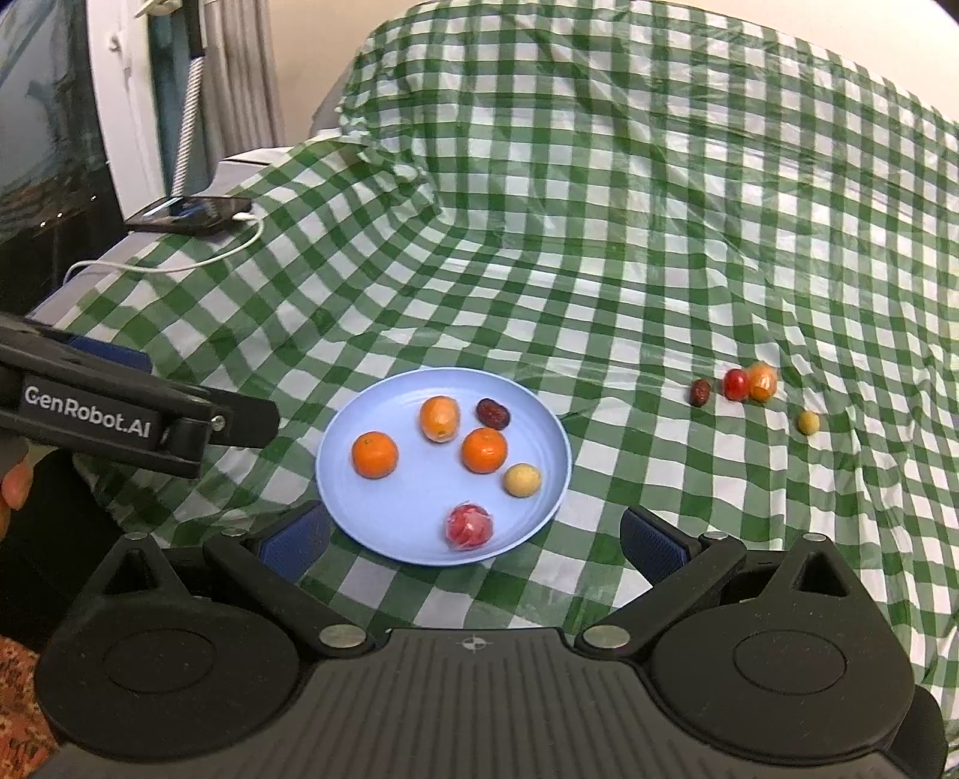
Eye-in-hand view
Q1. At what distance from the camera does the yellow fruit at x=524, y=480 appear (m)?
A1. 0.333m

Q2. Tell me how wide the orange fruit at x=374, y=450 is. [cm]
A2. 3.7cm

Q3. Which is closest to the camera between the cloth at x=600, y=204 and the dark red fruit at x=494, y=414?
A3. the dark red fruit

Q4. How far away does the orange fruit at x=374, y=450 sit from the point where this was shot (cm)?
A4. 34.1cm

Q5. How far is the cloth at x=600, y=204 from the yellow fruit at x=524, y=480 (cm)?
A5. 46.4cm

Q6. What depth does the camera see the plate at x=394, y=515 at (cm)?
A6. 32.8cm

